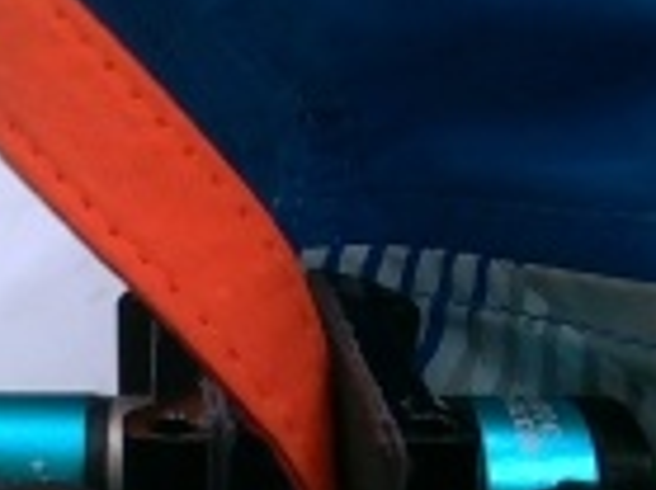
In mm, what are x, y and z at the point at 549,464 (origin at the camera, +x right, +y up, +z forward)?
(17, -17, 84)

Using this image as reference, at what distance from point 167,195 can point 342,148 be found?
1.35 inches

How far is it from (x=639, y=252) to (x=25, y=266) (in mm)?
239

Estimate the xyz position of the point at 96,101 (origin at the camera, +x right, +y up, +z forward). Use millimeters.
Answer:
(-20, 12, 85)

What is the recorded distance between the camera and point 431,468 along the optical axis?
0.263 ft

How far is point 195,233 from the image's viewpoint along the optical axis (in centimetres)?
8.7

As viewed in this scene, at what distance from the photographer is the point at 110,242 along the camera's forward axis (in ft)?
0.277

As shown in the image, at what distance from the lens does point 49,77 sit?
0.085m

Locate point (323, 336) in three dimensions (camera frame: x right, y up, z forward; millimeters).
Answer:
(-1, -9, 98)

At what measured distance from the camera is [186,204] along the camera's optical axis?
8.7 cm

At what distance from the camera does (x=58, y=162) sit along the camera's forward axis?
3.32 inches

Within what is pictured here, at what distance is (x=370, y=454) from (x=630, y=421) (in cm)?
2.2

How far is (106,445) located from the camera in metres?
0.081

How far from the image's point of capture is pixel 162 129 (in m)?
0.087

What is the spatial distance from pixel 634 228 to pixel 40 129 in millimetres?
56

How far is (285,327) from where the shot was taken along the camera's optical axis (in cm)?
9.2
